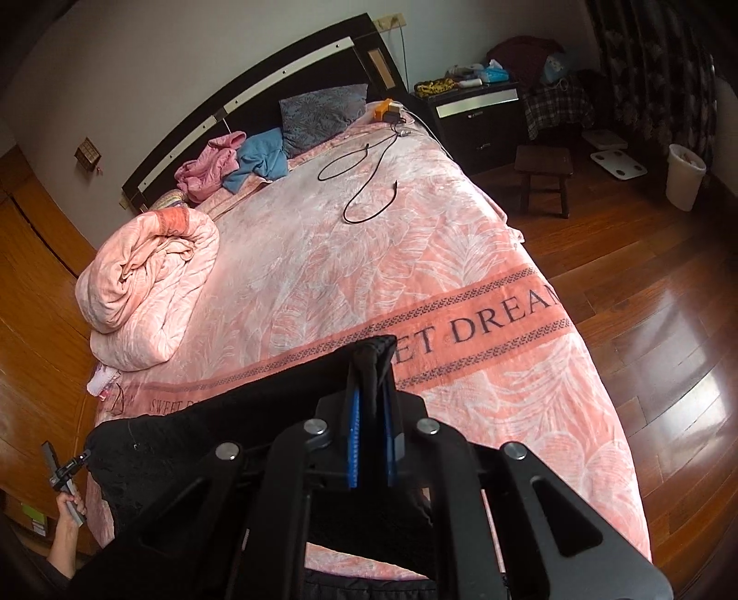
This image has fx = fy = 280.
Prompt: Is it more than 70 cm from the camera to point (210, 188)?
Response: Yes

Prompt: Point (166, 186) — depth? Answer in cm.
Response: Around 140.2 cm.

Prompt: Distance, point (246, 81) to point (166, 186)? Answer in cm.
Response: About 86.6 cm apart.

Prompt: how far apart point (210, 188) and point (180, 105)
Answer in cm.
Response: I get 70.1 cm.

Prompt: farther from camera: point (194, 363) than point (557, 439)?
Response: Yes

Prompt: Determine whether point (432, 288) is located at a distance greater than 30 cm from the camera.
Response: Yes

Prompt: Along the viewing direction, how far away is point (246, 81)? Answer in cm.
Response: Looks like 108.1 cm.

